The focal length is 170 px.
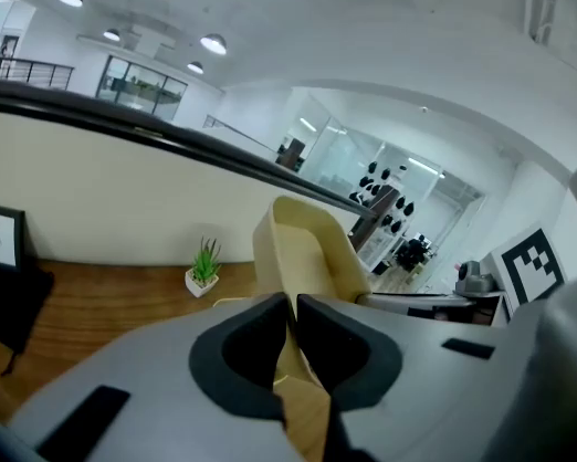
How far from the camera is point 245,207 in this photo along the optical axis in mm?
370

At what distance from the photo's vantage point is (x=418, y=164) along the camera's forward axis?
251.3 cm

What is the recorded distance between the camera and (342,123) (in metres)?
3.255

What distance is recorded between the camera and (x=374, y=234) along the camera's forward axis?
120.77 inches

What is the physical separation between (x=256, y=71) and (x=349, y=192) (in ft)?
11.031

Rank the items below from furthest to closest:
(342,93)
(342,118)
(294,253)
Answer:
1. (342,118)
2. (342,93)
3. (294,253)

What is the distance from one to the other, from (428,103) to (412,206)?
1992 millimetres

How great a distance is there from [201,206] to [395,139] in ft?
11.857

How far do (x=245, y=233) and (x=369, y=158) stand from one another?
355.7cm

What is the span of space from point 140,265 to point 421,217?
17.136ft

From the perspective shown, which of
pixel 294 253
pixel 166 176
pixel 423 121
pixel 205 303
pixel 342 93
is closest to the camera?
pixel 294 253

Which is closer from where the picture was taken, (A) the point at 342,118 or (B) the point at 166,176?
(B) the point at 166,176

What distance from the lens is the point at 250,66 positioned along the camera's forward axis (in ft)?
8.902

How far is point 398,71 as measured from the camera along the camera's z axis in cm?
98.5

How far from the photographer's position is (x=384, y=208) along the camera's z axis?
1270 millimetres

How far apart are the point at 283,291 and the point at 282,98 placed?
3.409 metres

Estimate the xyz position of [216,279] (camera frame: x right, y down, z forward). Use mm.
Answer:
(-151, 103, 332)

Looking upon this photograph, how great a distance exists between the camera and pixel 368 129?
291.8 centimetres

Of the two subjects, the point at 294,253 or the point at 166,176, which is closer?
the point at 294,253

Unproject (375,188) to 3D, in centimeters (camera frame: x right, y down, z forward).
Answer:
(172.1, -81.7, 300.6)

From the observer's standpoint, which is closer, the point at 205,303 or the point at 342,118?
the point at 205,303

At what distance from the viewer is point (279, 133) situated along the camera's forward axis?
8.910 feet

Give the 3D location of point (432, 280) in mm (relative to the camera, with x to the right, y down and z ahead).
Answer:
(2235, 825, 2110)
